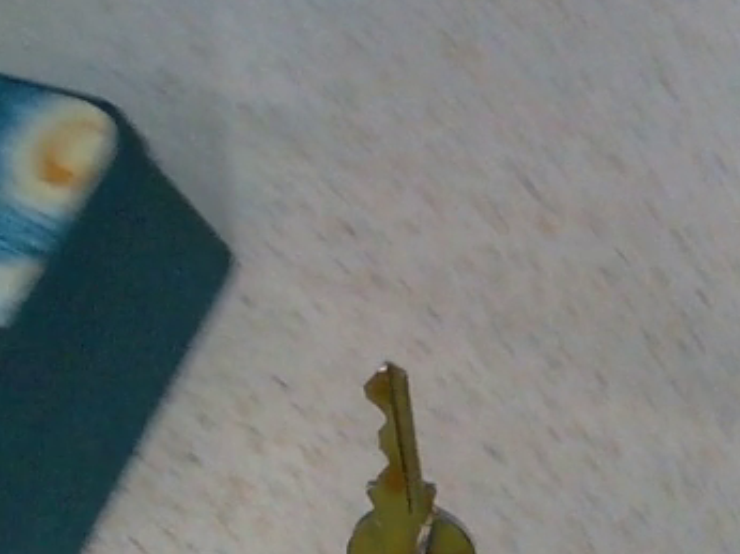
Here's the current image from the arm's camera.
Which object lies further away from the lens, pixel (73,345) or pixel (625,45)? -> pixel (625,45)
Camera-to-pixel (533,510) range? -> 22.1 cm
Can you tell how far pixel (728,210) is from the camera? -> 24.3 cm
